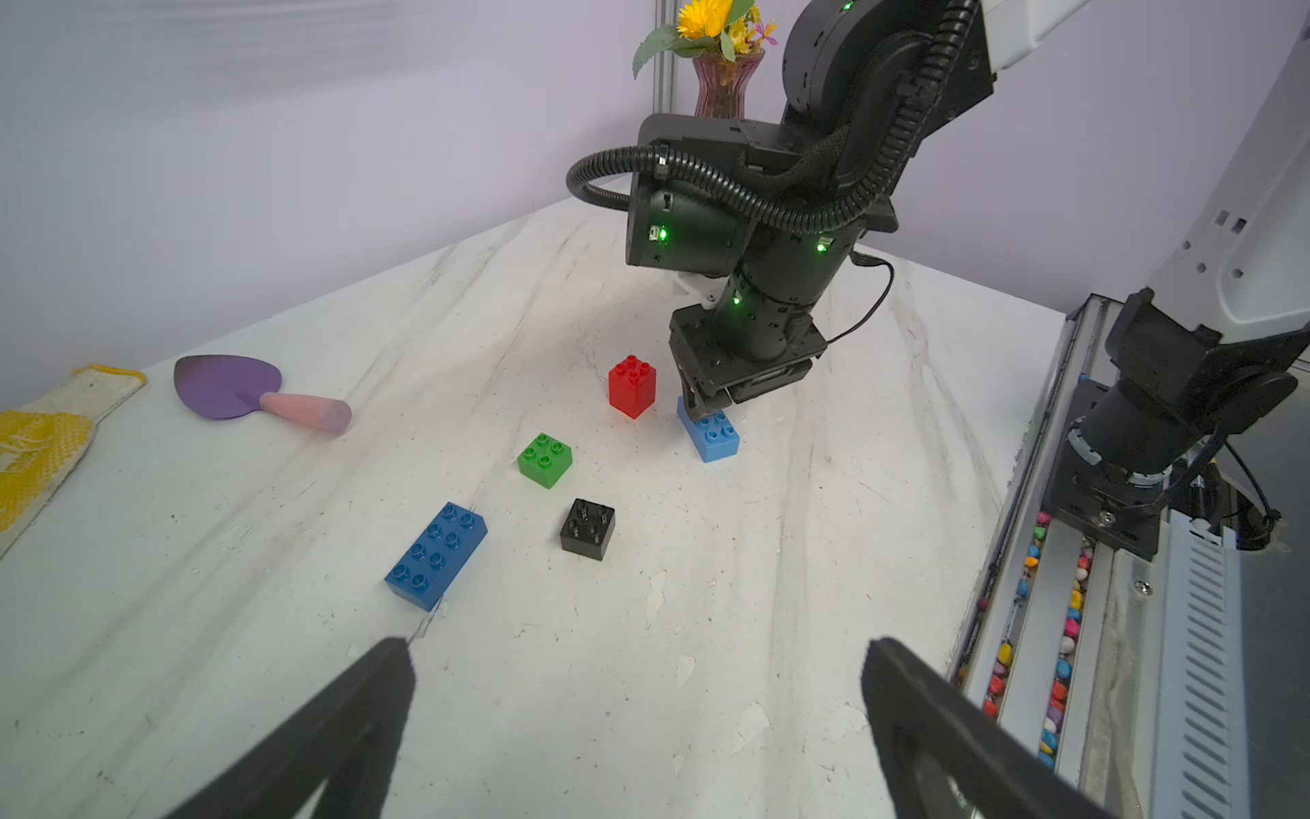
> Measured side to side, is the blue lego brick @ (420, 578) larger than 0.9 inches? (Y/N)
Y
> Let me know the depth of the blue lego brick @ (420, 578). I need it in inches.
12.1
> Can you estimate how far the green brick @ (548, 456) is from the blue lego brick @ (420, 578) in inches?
4.8
